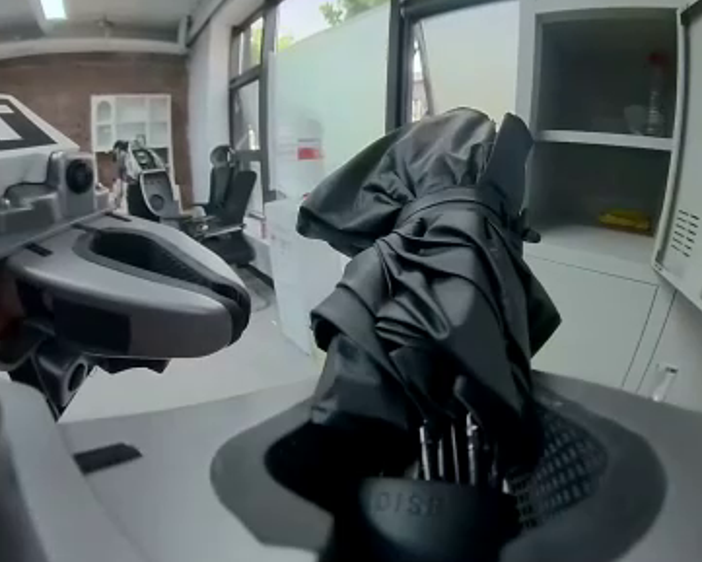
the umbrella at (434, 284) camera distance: 9.5 centimeters
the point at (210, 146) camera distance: 315.3 centimeters
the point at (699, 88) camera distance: 14.8 centimeters
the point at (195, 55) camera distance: 305.3 centimeters
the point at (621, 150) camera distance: 50.5 centimeters
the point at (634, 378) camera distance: 38.0 centimeters
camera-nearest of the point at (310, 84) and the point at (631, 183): The point at (631, 183)
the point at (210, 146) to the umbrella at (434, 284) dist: 377.2 centimeters
